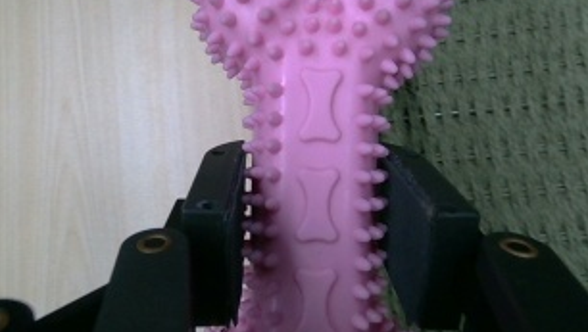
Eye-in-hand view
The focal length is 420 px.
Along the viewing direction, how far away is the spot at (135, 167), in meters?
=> ~0.264 m
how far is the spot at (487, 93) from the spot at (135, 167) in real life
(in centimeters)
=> ~22.3 cm
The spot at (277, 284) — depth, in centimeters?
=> ~7.5 cm
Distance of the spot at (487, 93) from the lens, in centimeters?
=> ~25.6 cm
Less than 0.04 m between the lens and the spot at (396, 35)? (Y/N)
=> N
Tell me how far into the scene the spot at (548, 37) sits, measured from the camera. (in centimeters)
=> ~25.9 cm
